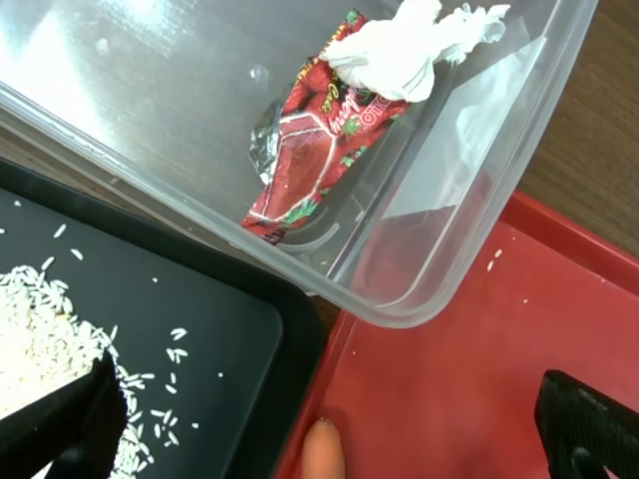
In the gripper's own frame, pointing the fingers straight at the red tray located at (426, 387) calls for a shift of 5.3 cm right and 10.2 cm down.
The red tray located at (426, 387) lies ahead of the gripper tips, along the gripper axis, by 10.5 cm.
